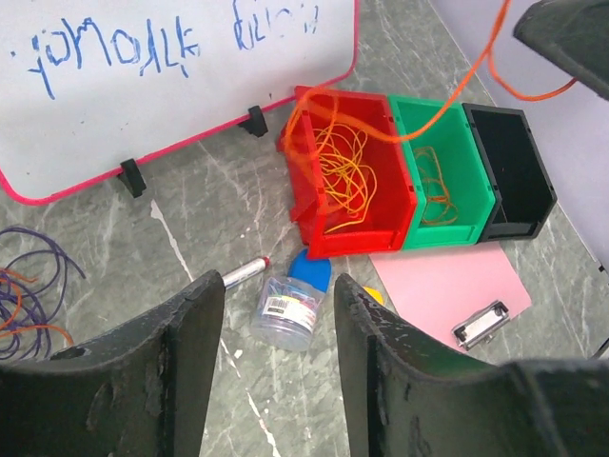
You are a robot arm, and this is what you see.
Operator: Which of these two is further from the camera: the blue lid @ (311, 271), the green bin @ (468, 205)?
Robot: green bin
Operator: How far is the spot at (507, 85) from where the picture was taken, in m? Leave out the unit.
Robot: 0.736
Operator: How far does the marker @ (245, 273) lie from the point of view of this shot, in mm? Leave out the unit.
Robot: 419
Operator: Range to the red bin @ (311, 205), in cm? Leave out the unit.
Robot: 41.9
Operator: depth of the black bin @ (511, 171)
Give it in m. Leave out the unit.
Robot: 0.608
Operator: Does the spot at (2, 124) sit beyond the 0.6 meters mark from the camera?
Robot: no
